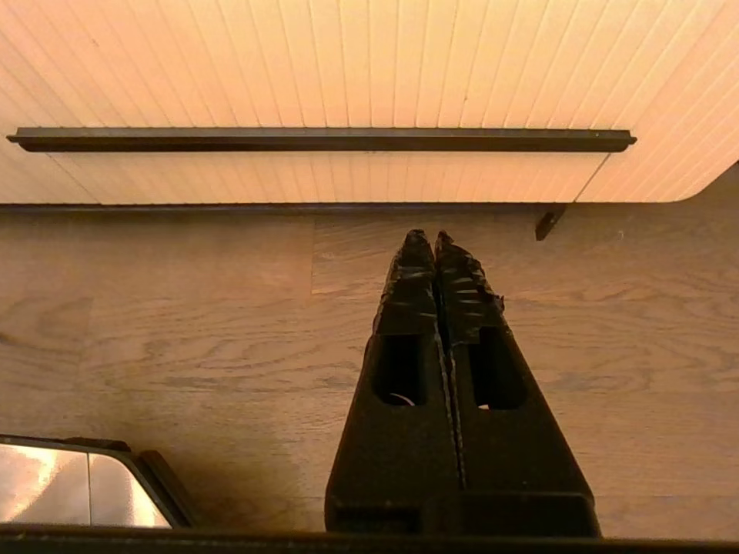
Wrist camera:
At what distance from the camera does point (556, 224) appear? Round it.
Approximately 74 centimeters.
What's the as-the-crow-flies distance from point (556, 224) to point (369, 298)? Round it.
It comes to 30 centimeters.
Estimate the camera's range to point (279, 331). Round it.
71 centimeters from the camera.
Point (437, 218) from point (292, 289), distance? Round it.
Around 24 centimeters, point to point.
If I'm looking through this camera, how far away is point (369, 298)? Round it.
About 71 centimeters from the camera.
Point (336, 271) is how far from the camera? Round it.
Its depth is about 73 centimeters.
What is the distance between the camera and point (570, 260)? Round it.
Its depth is about 72 centimeters.
